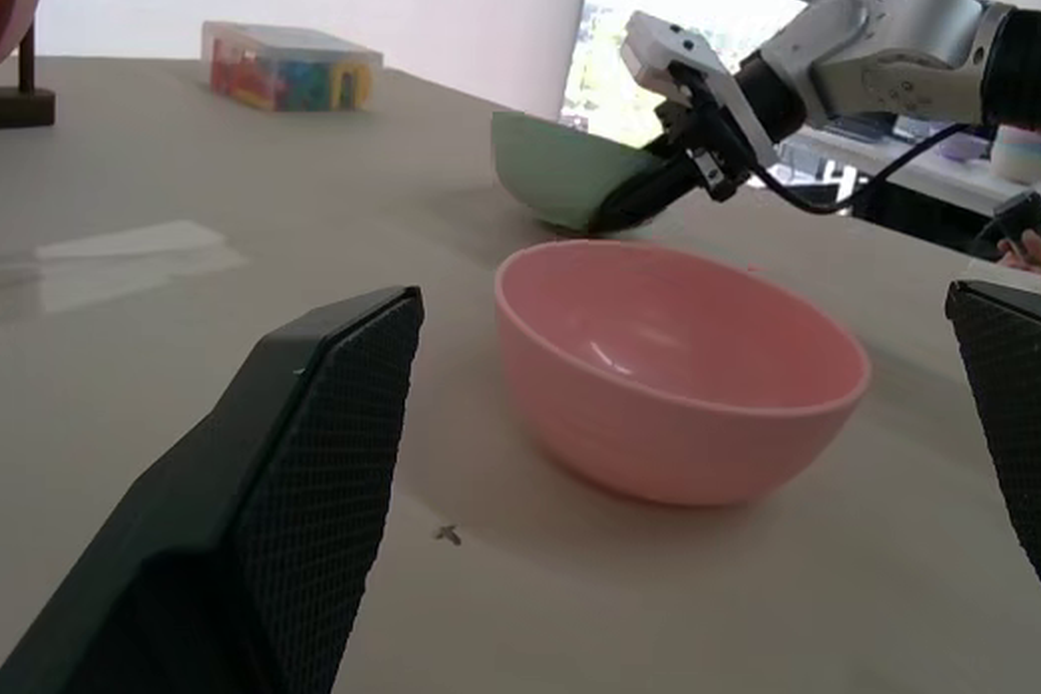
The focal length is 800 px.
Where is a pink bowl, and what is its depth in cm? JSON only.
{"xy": [671, 371], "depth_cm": 33.6}
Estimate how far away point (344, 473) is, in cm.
7.5
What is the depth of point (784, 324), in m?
0.324
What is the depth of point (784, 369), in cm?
31.6
